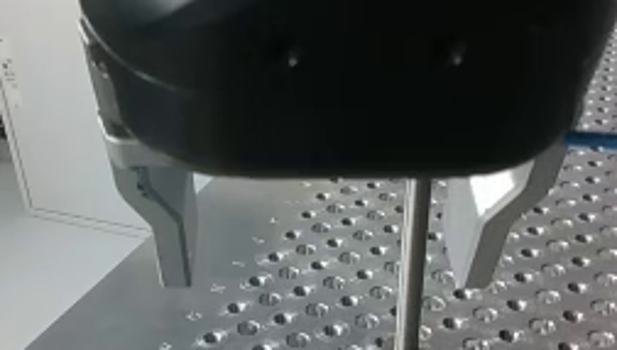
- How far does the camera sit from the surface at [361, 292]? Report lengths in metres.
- 0.298 m.
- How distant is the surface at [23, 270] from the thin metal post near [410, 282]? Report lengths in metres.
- 1.462 m.
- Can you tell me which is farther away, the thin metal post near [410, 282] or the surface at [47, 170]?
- The surface at [47, 170].
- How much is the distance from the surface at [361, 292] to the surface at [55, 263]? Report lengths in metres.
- 1.388 m.
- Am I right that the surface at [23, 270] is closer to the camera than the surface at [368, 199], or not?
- No.
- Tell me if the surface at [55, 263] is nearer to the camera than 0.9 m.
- No.
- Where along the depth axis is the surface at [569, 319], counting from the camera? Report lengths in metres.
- 0.285 m.
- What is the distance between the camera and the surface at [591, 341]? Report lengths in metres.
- 0.271 m.
